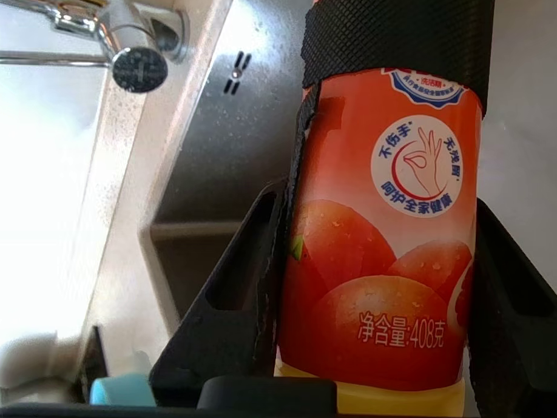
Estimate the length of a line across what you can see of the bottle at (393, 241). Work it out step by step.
Physical size ~ 4.7 cm
Edge pixels: (291, 235), (474, 247)
Size in pixels = sqrt((474 - 291)**2 + (247 - 235)**2) = 183 px
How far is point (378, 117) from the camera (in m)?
0.096
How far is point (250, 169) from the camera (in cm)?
52.2
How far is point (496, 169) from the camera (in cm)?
38.3
